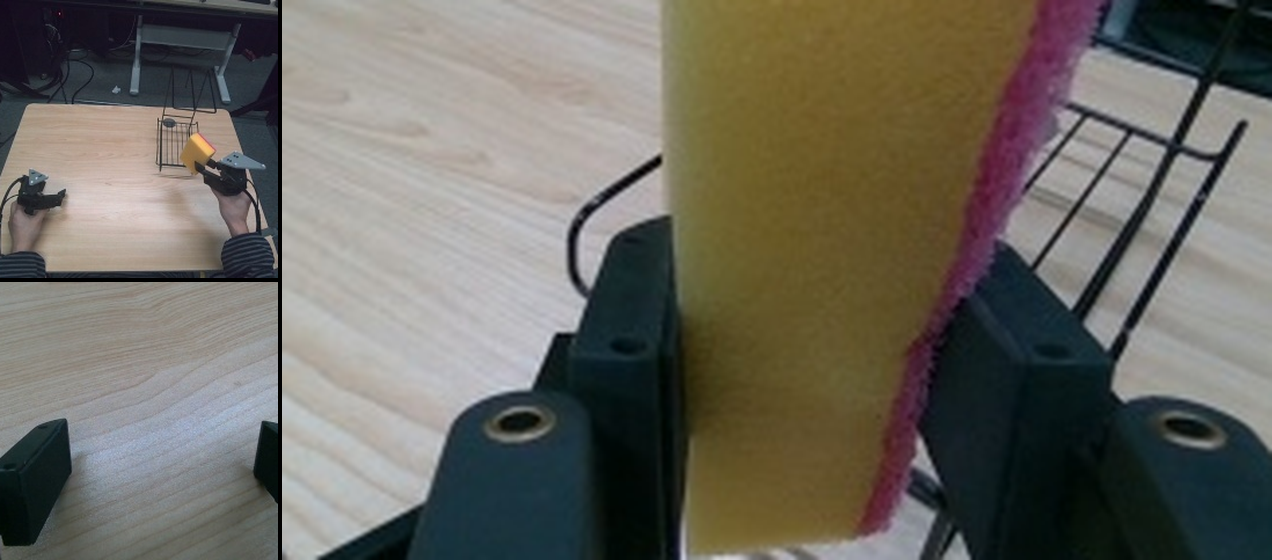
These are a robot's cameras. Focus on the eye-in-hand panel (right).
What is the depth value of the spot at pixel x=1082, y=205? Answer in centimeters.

34.7 centimeters

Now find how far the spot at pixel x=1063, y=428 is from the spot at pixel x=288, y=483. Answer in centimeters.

23.8 centimeters

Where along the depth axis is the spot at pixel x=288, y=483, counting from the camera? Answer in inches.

9.4 inches

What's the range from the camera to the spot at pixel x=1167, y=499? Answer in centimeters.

6.3 centimeters

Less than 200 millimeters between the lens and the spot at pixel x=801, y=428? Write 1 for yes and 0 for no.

1

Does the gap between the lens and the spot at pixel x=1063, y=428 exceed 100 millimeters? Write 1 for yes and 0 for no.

0

